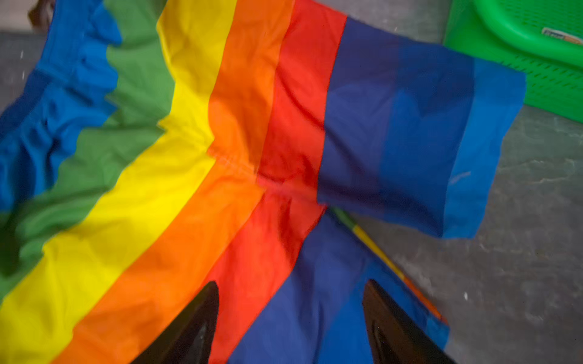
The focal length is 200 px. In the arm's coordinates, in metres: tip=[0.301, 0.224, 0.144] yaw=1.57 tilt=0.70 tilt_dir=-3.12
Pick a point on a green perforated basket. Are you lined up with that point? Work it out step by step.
Green perforated basket: at (495, 29)
Spot straight below the gripper: (288, 258)
Gap right in the picture ≈ 0.180 m
Gap up in the picture ≈ 0.181 m
Picture right, in the arm's axes = (cos(yaw), sin(yaw)) = (cos(1.57), sin(1.57)) = (0.001, 1.000)
Picture up, in the arm's axes = (-sin(yaw), cos(yaw)) = (-1.000, 0.001)
Move = gap right × picture right + gap up × picture up = 0.180 × (0.001, 1.000) + 0.181 × (-1.000, 0.001) = (-0.181, 0.180) m
New position = tip + move = (0.301, 0.224) + (-0.181, 0.180) = (0.120, 0.404) m
Length of the move = √((-0.181)² + 0.180²) = 0.255 m
Lined up (within 0.02 m)? 0.255 ≥ 0.02, so no
